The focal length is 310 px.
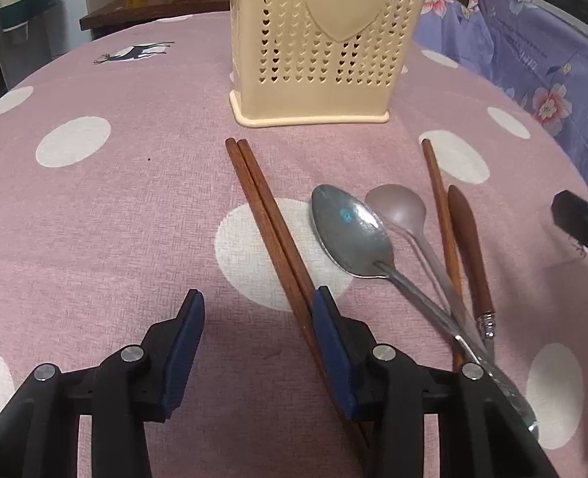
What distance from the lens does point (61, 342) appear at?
0.107 metres

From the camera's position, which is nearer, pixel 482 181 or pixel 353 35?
pixel 353 35

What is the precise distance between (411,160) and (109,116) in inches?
9.92

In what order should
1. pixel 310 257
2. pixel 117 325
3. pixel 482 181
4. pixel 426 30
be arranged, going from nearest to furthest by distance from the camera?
pixel 117 325, pixel 310 257, pixel 482 181, pixel 426 30

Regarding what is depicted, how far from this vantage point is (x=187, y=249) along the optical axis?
148 mm

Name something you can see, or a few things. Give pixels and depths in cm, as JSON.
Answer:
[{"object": "duller grey spoon", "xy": [398, 207], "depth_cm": 18.6}, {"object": "single brown chopstick", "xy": [441, 202], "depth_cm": 19.0}, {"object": "shiny metal spoon", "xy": [351, 234], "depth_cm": 15.1}, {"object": "cream utensil holder", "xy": [328, 21], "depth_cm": 16.2}, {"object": "wooden-handled utensil", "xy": [469, 242], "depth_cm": 16.7}]

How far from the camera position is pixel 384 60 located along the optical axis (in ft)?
0.655

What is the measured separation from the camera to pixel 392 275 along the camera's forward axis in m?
0.150

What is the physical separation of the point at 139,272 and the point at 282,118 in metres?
0.153

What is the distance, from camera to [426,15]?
590mm

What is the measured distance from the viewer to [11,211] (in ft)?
0.466

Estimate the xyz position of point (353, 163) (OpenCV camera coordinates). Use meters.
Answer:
(0.042, -0.052, 0.207)

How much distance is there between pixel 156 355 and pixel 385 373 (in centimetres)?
6.2

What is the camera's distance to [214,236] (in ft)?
0.511

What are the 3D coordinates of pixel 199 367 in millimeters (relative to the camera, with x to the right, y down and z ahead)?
(-38, 54, 116)

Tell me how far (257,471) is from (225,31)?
1.616 feet

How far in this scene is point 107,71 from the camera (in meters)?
0.270

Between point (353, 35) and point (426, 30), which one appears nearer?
point (353, 35)
